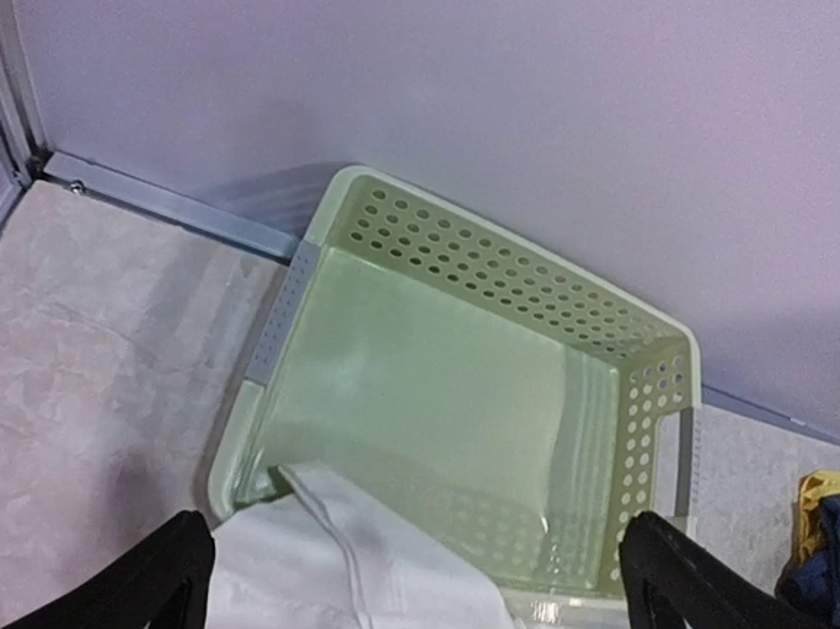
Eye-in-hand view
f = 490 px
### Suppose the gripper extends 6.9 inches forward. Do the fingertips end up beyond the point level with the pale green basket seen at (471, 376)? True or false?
False

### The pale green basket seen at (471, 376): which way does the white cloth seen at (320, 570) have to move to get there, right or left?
right

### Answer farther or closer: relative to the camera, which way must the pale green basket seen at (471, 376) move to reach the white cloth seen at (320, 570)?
closer

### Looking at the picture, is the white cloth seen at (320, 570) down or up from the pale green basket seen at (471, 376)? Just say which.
down

